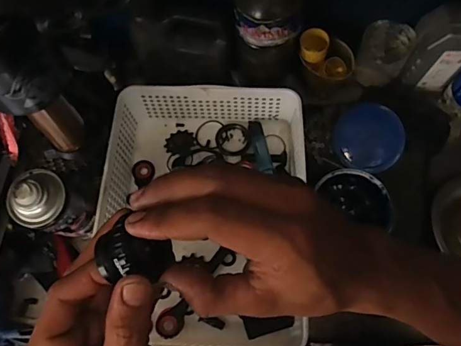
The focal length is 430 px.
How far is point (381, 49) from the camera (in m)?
0.615
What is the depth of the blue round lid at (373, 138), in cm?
63.0
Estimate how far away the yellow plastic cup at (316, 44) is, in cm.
59.2
